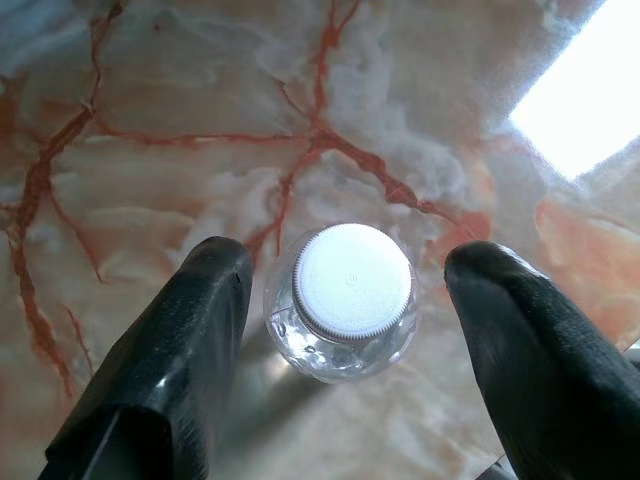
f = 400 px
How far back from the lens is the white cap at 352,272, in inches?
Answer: The estimated depth of the white cap at 352,272 from the camera is 3.8 inches.
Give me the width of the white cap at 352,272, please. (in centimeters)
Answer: The real-world width of the white cap at 352,272 is close to 2.9 centimeters.
